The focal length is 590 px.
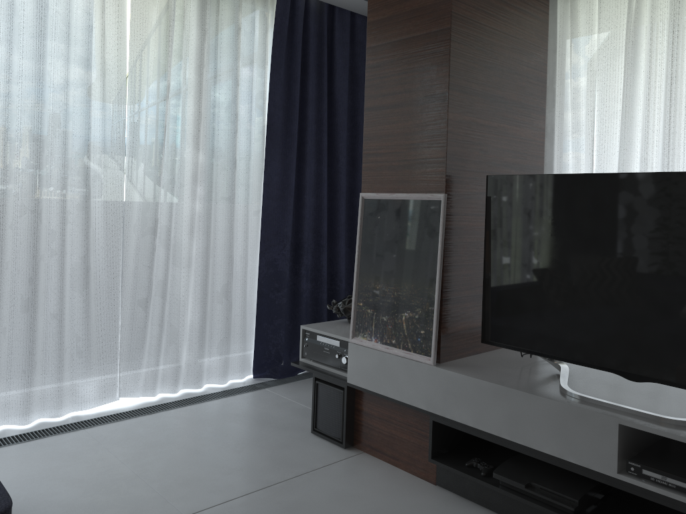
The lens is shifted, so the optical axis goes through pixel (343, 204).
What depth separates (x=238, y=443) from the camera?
280 centimetres

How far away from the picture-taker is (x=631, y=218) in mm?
2040

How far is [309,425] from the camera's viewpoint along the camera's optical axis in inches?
121

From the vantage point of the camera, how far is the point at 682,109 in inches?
126

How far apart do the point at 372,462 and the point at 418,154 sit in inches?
54.5

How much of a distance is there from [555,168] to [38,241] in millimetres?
2933

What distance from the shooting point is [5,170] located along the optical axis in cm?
284

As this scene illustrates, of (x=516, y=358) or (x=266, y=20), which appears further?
(x=266, y=20)

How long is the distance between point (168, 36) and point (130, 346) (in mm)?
1751

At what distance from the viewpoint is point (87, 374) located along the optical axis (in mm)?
3110

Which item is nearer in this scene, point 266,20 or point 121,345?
point 121,345

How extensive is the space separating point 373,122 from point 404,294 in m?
0.81

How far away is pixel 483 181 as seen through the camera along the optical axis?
2.62 meters

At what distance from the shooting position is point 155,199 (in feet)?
10.9

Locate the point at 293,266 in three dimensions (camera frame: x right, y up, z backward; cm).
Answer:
(-34, -43, -408)

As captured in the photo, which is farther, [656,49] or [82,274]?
[656,49]

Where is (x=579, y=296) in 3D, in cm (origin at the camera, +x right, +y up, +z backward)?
(87, -34, -217)

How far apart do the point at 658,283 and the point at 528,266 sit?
478 millimetres

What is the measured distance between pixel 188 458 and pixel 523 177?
1885 mm

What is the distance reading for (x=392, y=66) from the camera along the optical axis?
2681mm

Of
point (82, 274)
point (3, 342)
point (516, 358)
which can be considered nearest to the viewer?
point (516, 358)

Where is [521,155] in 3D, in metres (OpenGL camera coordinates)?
(0.85, 0.23, -2.83)

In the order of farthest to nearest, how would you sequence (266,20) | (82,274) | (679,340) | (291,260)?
(291,260), (266,20), (82,274), (679,340)
